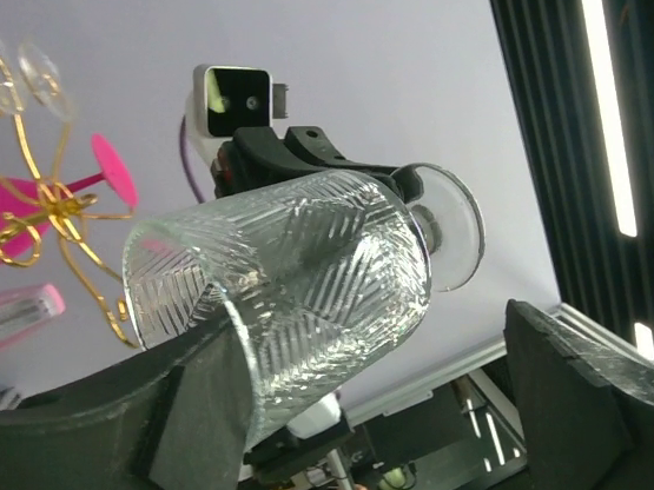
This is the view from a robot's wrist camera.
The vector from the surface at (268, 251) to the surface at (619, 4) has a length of 2257 millimeters.
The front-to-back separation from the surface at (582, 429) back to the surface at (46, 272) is 727 millimeters.
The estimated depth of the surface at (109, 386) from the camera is 83 millimeters.
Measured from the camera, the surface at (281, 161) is 264 millimeters away.
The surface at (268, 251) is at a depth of 149 millimeters.
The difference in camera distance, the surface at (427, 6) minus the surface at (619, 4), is -1053 millimeters.
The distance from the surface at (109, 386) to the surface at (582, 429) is 76 millimeters.
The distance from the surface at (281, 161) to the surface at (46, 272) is 672 millimeters.
